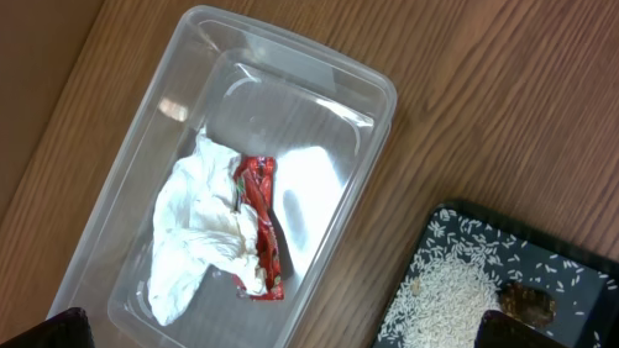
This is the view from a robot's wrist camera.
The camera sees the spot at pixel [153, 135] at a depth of thirty-five centimetres.
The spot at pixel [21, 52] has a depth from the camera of thirty-eight centimetres.
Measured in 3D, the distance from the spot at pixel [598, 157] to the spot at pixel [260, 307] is thirty-four centimetres.
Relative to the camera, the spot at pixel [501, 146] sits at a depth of thirty-seven centimetres.
